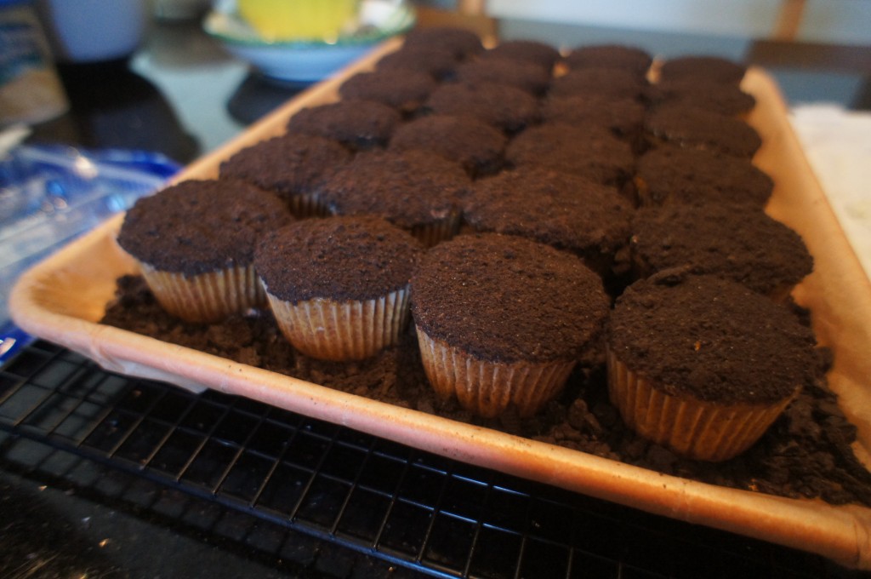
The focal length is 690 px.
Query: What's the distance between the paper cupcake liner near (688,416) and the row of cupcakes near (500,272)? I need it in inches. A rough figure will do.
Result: about 3 in
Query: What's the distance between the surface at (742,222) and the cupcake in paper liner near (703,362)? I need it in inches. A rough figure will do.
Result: about 3 in
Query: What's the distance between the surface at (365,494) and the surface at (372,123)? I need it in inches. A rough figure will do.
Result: about 8 in
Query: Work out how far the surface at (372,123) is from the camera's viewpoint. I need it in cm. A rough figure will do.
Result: about 37 cm
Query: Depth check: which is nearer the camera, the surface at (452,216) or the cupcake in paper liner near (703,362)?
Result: the cupcake in paper liner near (703,362)
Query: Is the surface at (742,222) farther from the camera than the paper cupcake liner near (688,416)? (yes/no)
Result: yes
